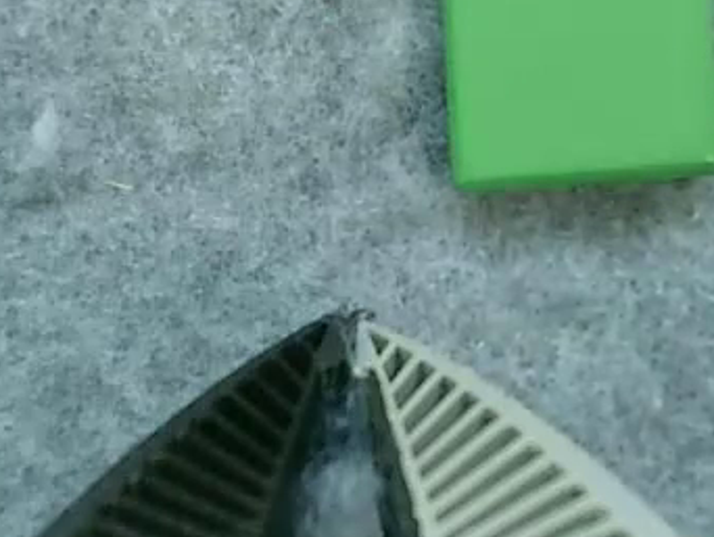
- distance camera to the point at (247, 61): 135 millimetres
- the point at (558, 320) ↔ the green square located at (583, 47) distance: 37 millimetres
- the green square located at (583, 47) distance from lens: 119 millimetres
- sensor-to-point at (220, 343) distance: 137 millimetres
